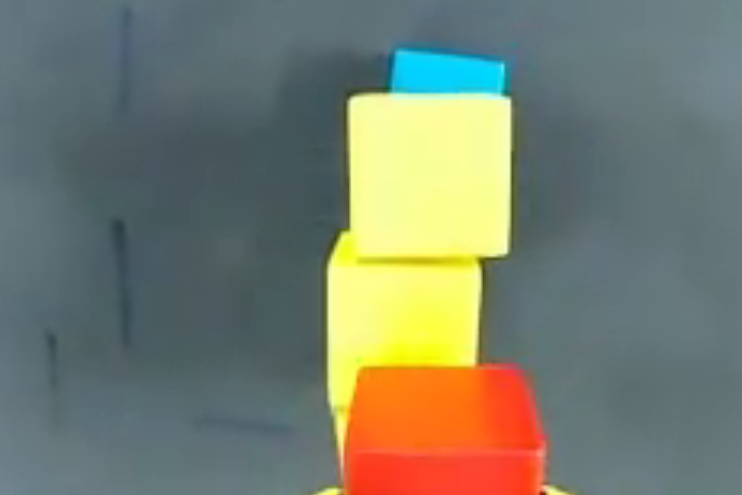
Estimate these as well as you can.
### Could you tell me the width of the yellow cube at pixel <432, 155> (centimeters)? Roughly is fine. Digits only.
3

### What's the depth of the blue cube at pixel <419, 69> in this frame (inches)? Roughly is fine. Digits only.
8

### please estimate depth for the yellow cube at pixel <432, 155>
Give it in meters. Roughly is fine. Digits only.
0.12

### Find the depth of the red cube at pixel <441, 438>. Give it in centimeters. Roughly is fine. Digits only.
10

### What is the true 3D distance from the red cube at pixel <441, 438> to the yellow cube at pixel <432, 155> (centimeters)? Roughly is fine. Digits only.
5

